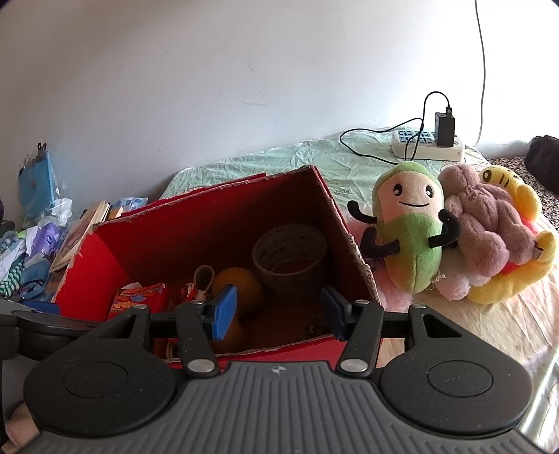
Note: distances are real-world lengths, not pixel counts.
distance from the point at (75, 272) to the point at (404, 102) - 77.6 centimeters
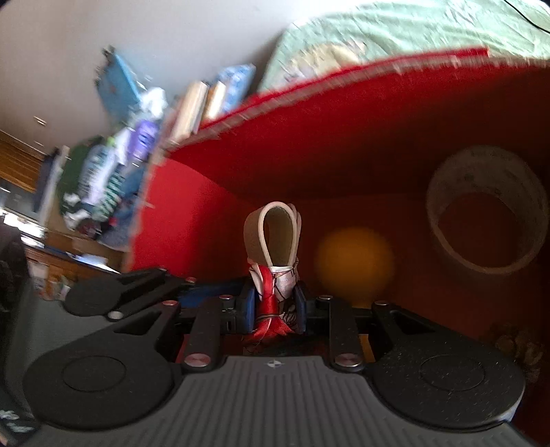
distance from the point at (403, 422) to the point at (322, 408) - 1.7 centimeters
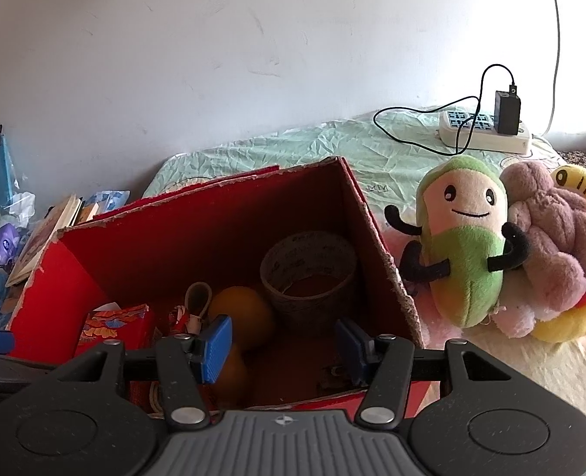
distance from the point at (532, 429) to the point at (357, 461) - 3.7 centimeters
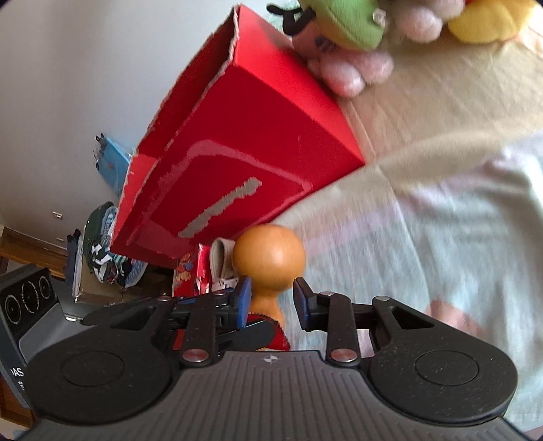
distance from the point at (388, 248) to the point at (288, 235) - 6.8 centimeters
